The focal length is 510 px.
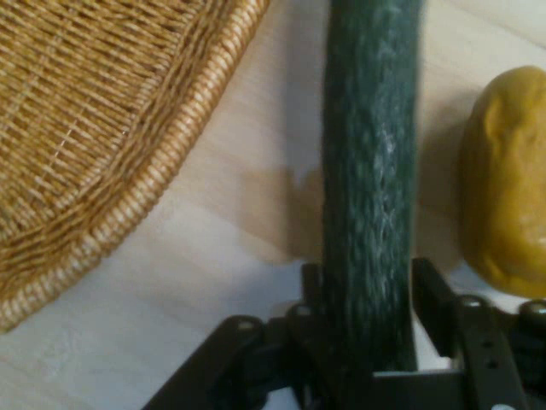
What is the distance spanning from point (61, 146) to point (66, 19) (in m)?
0.061

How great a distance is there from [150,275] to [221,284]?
31 mm

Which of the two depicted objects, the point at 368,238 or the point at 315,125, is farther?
the point at 315,125

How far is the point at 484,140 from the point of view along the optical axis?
0.198 metres

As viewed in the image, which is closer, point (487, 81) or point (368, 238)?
point (368, 238)

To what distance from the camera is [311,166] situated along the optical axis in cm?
23.5

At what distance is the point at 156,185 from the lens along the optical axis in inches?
8.04

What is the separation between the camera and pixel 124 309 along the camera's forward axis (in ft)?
0.735

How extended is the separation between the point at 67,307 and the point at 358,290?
136mm

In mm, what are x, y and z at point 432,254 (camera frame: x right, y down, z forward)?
(70, 22, 228)

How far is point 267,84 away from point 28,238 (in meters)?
0.125

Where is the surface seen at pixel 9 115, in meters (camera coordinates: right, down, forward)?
(-0.118, -0.040, 0.233)

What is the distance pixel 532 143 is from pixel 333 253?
3.51 inches

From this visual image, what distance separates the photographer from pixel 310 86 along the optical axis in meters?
0.241

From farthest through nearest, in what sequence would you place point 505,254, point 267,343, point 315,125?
point 315,125 > point 505,254 > point 267,343

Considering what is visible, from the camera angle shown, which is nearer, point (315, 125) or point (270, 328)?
point (270, 328)

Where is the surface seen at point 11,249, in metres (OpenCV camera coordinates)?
(-0.111, 0.019, 0.220)

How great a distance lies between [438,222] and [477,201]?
0.116 ft

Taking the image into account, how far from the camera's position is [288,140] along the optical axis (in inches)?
9.32

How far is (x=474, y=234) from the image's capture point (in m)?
0.196

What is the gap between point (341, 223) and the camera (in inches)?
6.06

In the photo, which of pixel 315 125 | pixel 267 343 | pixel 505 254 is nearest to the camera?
pixel 267 343

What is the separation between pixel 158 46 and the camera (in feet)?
0.784
